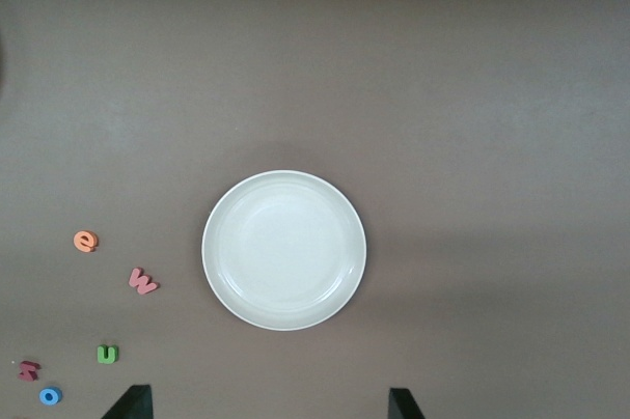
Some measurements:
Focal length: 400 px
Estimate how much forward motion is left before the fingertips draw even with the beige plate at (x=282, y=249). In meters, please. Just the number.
0.346
